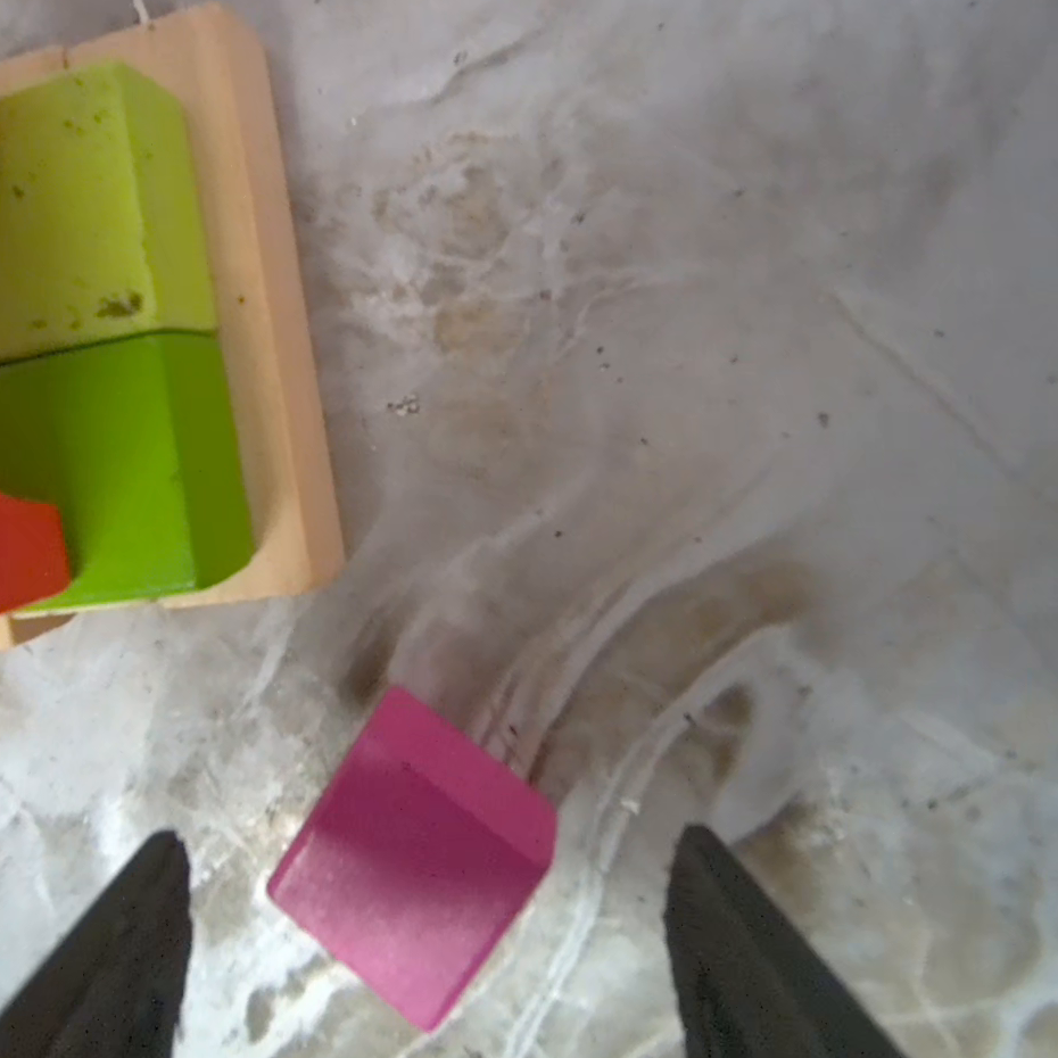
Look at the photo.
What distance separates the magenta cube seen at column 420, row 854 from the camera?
The camera is 0.104 m from the magenta cube seen at column 420, row 854.
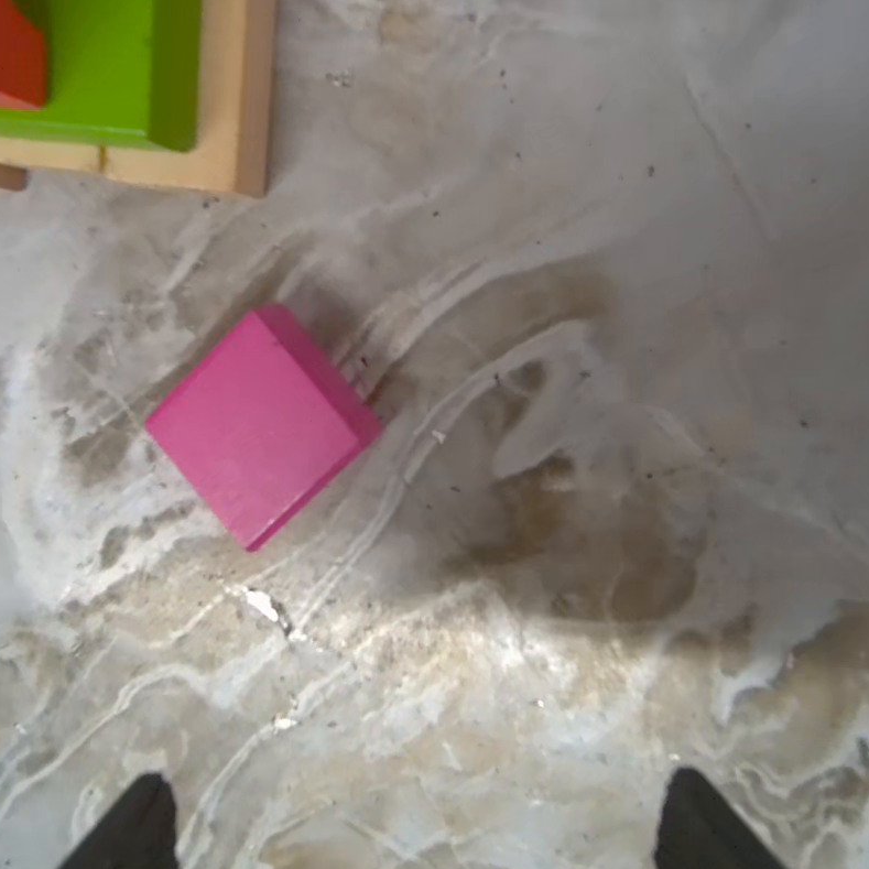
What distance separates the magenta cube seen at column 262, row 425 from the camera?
The camera is 0.130 m from the magenta cube seen at column 262, row 425.
